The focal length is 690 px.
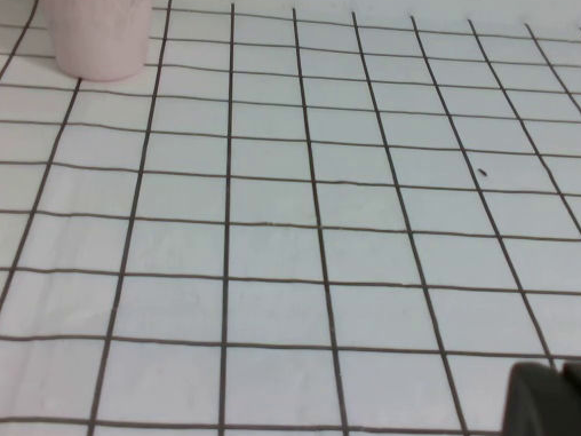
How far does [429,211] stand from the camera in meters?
0.399

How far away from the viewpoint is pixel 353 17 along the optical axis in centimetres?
55.3

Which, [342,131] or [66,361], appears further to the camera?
[342,131]

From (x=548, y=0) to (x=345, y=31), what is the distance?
0.167 meters

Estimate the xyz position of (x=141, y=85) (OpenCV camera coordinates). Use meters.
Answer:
(-0.097, -0.087, 0.449)

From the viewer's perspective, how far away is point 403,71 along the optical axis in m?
0.501

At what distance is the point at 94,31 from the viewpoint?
428 mm

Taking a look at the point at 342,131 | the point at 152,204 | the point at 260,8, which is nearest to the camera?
the point at 152,204

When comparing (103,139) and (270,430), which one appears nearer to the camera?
(270,430)

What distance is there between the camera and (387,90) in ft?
1.577

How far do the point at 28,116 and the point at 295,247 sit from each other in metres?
0.183

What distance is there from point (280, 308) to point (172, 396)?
6.9 cm

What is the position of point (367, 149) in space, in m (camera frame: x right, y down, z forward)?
(0.048, -0.043, 0.431)

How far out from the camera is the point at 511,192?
42.1 cm

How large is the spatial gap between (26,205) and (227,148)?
0.390 ft

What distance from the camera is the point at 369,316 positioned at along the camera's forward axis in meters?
0.337

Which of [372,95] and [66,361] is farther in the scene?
[372,95]

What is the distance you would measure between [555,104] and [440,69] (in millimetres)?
84

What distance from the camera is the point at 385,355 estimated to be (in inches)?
12.65

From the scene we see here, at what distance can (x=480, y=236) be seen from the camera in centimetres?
39.0

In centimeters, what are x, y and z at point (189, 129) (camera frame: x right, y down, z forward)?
(-6.2, -5.4, 42.2)

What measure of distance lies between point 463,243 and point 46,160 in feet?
0.779

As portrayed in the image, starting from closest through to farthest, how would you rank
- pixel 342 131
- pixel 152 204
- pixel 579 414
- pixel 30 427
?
pixel 579 414 < pixel 30 427 < pixel 152 204 < pixel 342 131
